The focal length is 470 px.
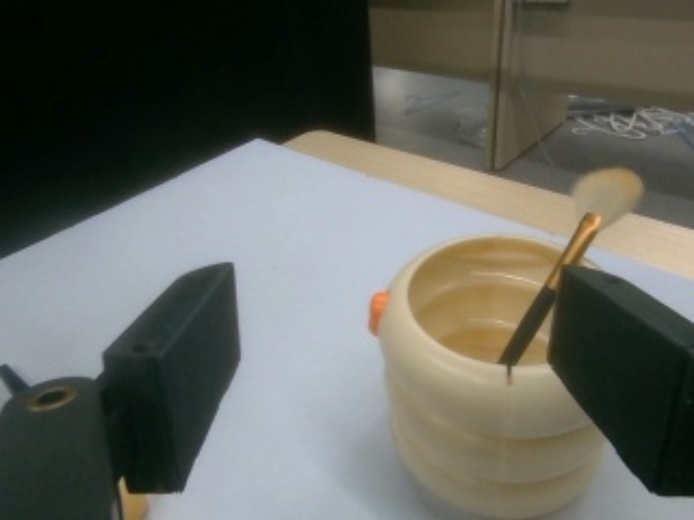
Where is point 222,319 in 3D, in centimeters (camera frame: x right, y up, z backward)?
(-2.3, -1.1, -8.9)

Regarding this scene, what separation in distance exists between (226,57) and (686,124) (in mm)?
2044

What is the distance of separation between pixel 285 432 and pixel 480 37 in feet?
5.621

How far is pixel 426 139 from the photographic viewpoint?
2188 millimetres

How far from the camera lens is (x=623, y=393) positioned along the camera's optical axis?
7.7cm

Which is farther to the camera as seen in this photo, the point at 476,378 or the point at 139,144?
the point at 139,144

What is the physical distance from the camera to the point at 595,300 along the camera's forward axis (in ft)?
0.279

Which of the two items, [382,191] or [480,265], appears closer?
[480,265]

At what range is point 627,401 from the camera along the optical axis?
0.076 meters

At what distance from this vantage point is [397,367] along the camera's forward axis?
19.0 centimetres

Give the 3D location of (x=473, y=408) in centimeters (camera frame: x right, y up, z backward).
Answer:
(4.5, -5.3, -16.6)

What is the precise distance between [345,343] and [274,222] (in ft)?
0.577

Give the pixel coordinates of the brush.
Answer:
(580, 239)

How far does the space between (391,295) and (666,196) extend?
186.7 cm

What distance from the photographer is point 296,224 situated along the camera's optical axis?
1.451 feet

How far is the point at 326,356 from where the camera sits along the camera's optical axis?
1.012 ft

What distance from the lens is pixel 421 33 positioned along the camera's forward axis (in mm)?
1787

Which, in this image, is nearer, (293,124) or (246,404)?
(246,404)
